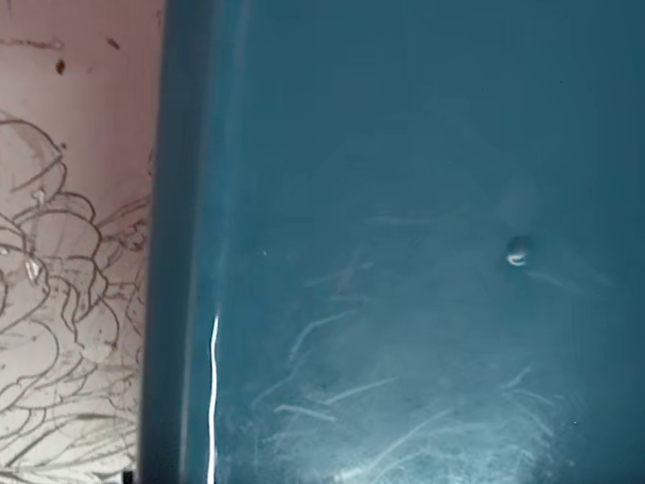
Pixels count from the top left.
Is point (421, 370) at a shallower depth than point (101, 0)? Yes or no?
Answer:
no
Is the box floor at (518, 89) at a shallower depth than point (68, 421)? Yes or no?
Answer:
yes
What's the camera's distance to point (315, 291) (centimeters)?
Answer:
That's 14.7 cm.
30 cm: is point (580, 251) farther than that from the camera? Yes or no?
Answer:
no
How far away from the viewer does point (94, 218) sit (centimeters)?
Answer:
Looks like 14.6 cm.
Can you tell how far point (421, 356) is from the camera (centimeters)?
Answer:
Around 15.9 cm.
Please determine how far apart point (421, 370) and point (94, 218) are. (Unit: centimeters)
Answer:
roughly 8.1 cm
